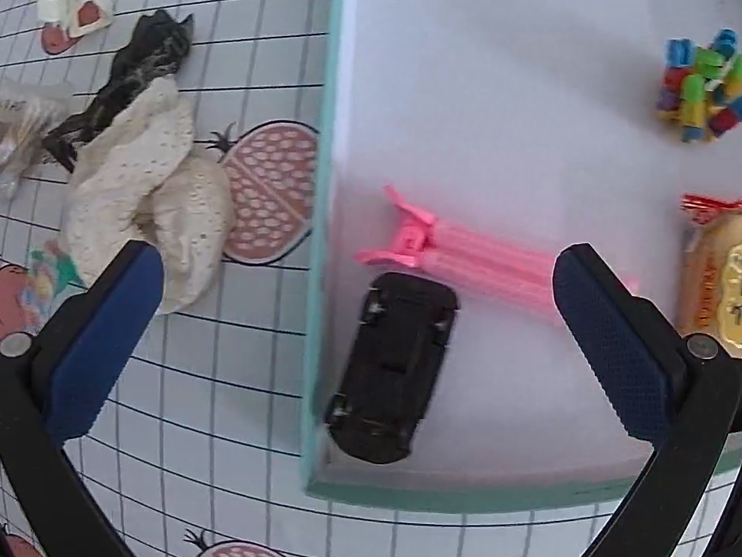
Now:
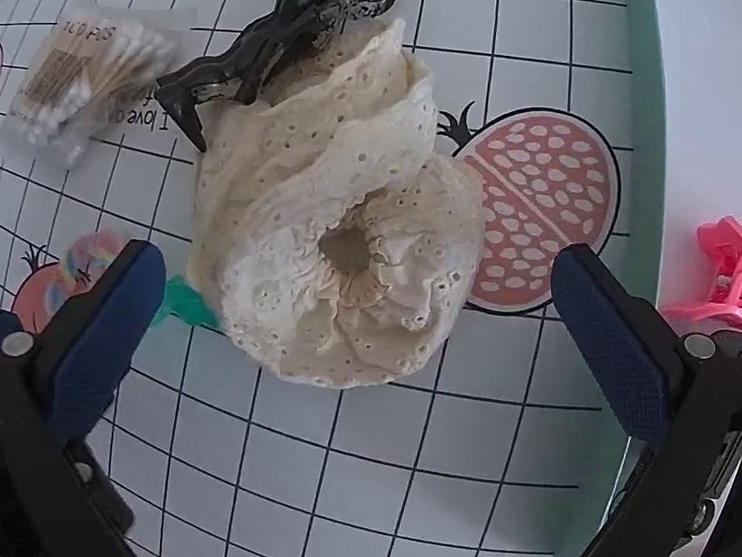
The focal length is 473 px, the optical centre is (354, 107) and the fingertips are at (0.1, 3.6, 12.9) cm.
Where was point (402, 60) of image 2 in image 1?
[160, 103]
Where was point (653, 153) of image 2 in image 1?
[328, 144]
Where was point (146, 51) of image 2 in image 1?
[45, 114]
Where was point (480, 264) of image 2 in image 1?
[231, 230]
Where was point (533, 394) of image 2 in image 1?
[281, 324]
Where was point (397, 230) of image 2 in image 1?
[165, 209]
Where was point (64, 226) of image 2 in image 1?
[11, 239]
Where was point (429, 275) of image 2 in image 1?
[182, 234]
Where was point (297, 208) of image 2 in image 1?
[96, 201]
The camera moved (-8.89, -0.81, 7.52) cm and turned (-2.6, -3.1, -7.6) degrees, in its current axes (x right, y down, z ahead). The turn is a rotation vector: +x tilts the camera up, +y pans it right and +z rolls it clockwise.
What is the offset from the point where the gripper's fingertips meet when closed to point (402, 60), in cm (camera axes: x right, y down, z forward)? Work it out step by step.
Match in image 1: (160, 103)
Lens distortion: too large to triangulate
Depth ~ 12.8 cm
Right of the camera = (x - centre x) * depth / focal length = (402 - 354) * 12.8 / 473 = 1.3 cm
Down from the camera = (y - centre y) * depth / focal length = (60 - 107) * 12.8 / 473 = -1.3 cm
From the fingertips = (right, down, depth) - fingertips = (1.3, -1.3, 12.8) - (0.1, 3.6, 12.9) = (1.2, -4.9, -0.1) cm
Would closing now pinch that exact spot? no
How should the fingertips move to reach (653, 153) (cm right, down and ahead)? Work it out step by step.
Match in image 1: (328, 144)
Lens distortion: too large to triangulate
Depth ~ 11.8 cm
Right of the camera ~ 8.8 cm
Down from the camera ~ 1.3 cm
From the fingertips = (right, down, depth) - fingertips = (8.8, 1.3, 11.8) - (0.1, 3.6, 12.9) = (8.7, -2.3, -1.1) cm
Would closing now pinch that exact spot? no
